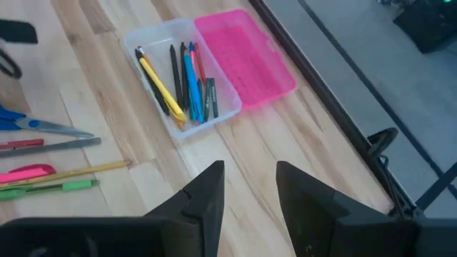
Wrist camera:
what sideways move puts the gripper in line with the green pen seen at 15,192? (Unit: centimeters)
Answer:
left: 29.0
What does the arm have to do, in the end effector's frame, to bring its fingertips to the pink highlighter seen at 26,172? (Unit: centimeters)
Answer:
left: 28.2, down: 10.6 and forward: 17.2
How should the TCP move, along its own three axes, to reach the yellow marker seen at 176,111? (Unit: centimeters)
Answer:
left: 9.7, down: 5.2 and forward: 27.7
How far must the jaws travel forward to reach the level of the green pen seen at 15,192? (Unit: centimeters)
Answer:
15.7
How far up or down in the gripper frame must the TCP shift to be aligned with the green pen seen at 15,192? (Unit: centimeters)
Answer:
down: 12.7
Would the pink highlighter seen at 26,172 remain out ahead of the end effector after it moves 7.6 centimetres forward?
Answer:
yes
